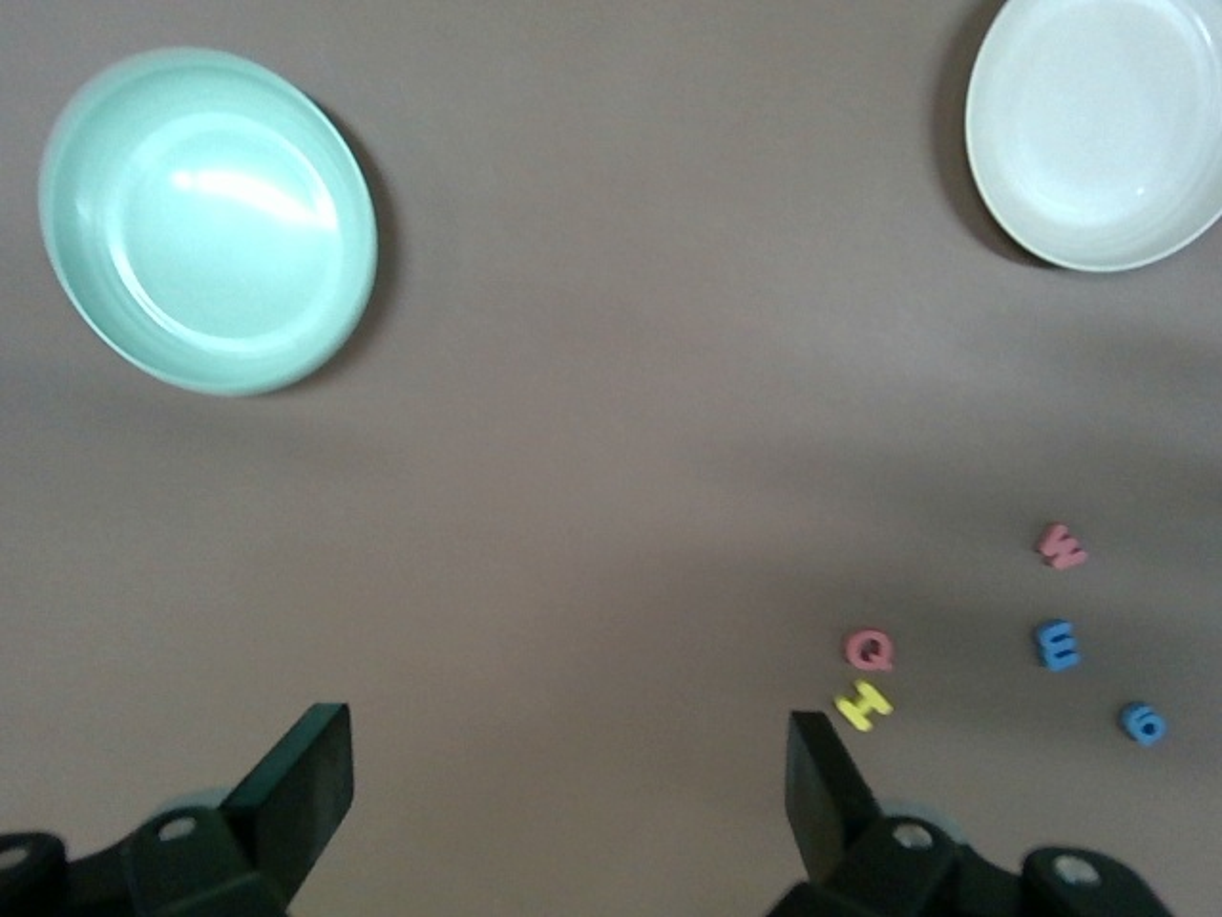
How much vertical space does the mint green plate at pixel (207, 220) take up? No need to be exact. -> 1 in
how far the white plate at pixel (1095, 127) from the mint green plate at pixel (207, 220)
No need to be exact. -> 23 in
